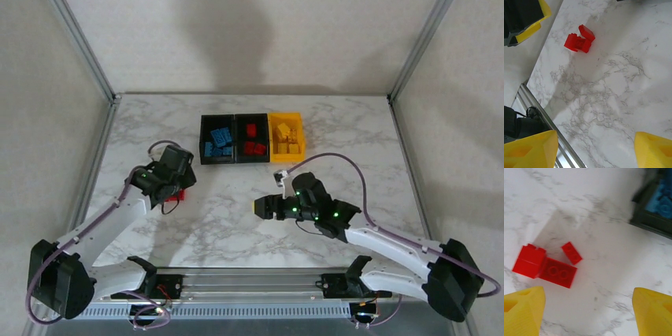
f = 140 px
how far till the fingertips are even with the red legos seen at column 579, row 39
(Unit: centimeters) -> 32.5
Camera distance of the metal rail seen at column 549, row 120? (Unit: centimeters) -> 41.1
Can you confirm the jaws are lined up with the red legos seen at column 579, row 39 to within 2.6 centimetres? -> no
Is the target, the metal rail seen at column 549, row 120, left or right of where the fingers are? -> left
